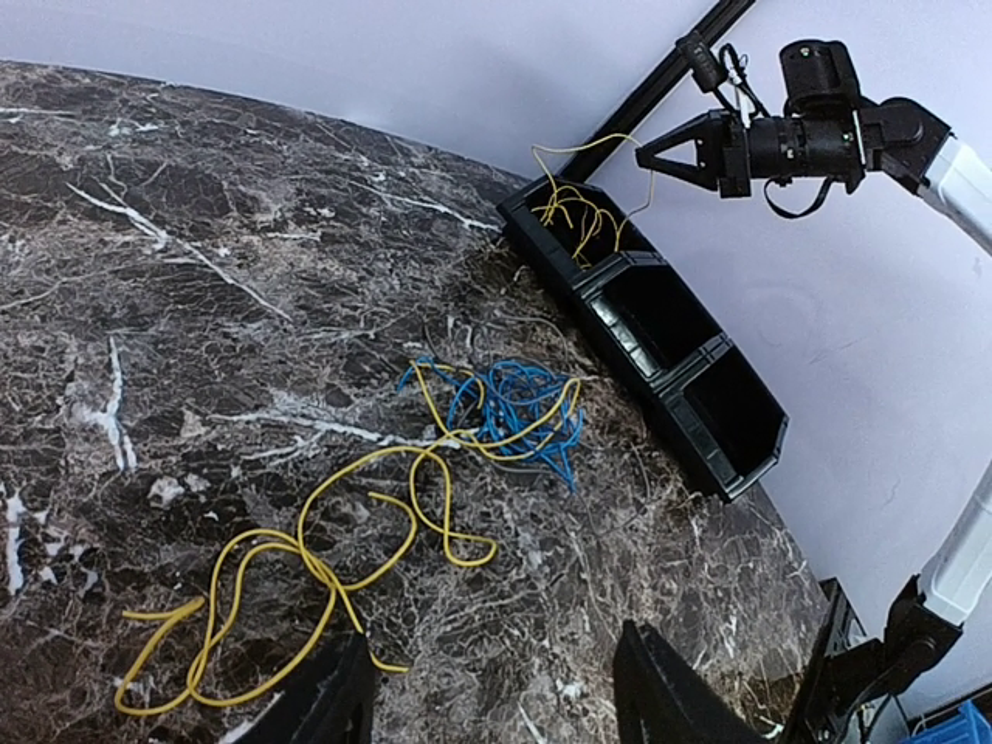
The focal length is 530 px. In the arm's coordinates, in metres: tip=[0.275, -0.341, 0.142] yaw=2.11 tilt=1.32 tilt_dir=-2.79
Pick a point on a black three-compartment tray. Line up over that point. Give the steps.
Black three-compartment tray: pixel (690, 357)
Where the gripper would land: (289, 724)
Error right in the image ~ 0.271 m
Error up in the image ~ 0.331 m
Image right, in the arm's axes = (cos(yaw), sin(yaw)) = (cos(2.11), sin(2.11)) = (-0.513, 0.858)
Image up, in the arm's axes = (-sin(yaw), cos(yaw)) = (-0.858, -0.513)
Move = error right * image right + error up * image up = 0.271 * (-0.513, 0.858) + 0.331 * (-0.858, -0.513) = (-0.423, 0.063) m
Goal = tip + move = (0.275, -0.341) + (-0.423, 0.063) = (-0.148, -0.278) m
Distance to move = sqrt((-0.423)**2 + 0.063**2) = 0.428 m
Lined up to begin with (within 0.02 m)? 0.428 >= 0.02, so no
